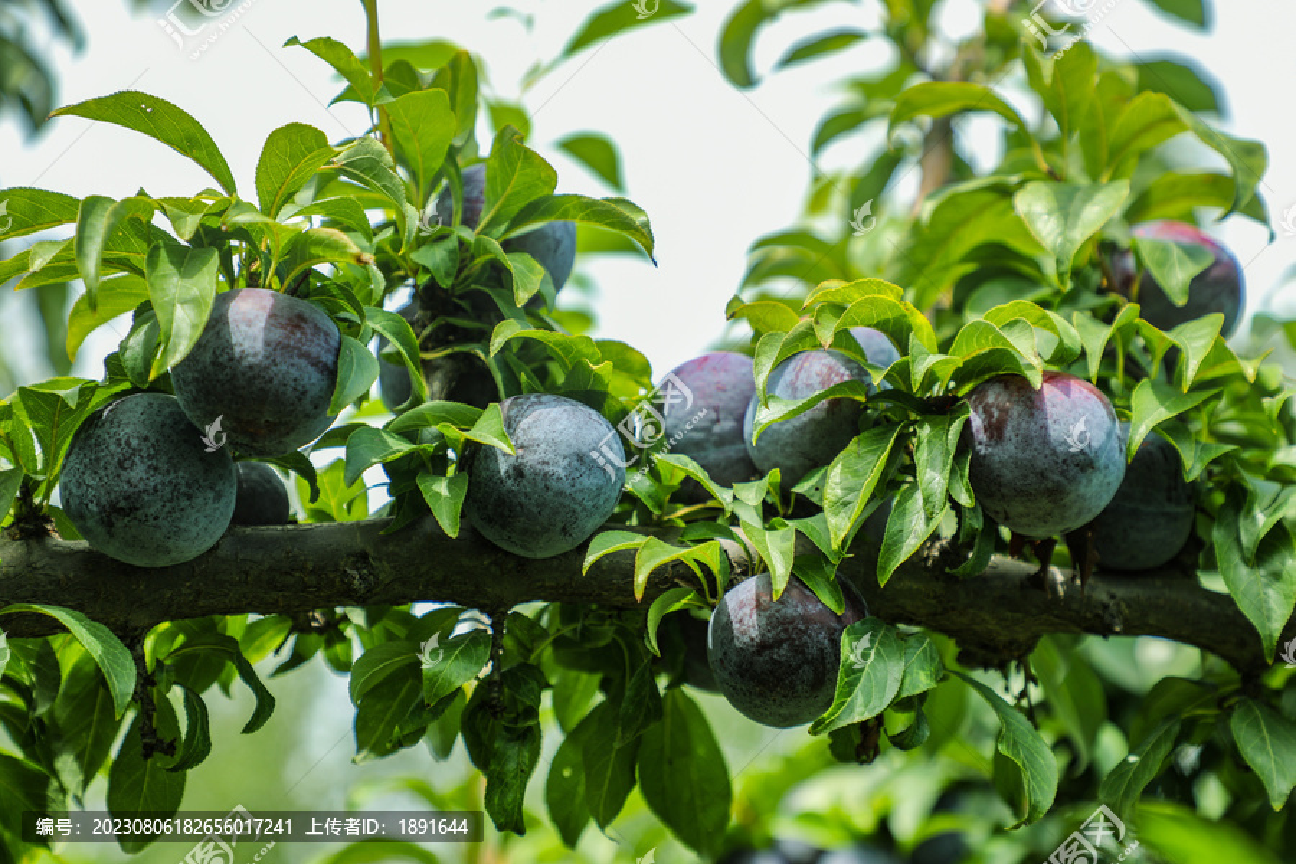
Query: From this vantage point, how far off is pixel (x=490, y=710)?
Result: Approx. 450 mm
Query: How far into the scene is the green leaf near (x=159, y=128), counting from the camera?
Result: Approx. 414 mm
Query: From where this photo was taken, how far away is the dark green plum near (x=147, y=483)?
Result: Approx. 403 mm
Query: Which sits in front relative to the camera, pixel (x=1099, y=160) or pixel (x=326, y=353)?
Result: Pixel (x=326, y=353)
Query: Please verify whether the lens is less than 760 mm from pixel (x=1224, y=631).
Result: Yes
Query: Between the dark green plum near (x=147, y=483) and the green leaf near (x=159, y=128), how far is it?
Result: Approx. 110 mm
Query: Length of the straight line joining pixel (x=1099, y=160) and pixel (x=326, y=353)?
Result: Approx. 349 mm
